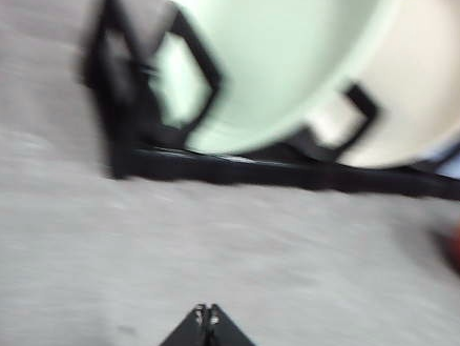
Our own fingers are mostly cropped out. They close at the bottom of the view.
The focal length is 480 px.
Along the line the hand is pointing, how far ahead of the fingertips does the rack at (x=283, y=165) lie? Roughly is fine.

10 inches.

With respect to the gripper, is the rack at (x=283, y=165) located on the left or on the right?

Right.

